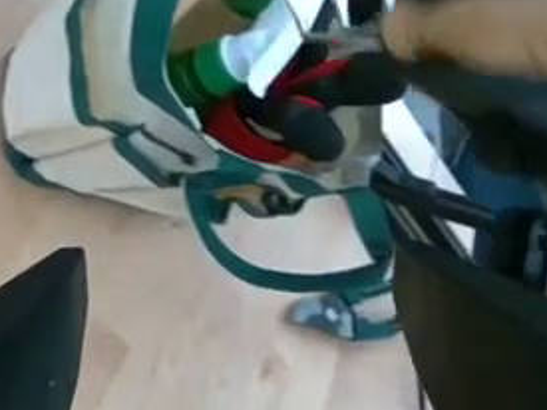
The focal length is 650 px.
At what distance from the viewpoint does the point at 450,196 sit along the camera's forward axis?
634mm

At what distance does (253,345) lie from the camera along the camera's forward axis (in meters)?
0.486

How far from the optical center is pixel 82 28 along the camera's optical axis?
292 mm

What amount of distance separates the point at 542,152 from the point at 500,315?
128 millimetres

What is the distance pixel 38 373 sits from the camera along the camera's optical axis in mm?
79

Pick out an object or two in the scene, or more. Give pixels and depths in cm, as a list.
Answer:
- red-black glove (255,130): 33.3 cm

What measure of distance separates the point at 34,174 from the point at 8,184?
1.6 centimetres

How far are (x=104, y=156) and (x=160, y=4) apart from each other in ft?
0.276

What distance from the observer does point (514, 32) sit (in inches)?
6.32

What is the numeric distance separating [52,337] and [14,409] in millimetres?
14

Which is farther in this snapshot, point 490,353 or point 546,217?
point 546,217

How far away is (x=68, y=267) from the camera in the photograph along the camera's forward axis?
9.2 centimetres

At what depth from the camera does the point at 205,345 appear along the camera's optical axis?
447 mm

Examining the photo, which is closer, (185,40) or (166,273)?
(185,40)

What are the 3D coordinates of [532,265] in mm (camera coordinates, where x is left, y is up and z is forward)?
(-87, -20, 237)

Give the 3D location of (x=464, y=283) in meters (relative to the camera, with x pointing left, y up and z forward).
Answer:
(-0.025, -0.010, 0.092)

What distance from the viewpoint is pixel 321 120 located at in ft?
1.092
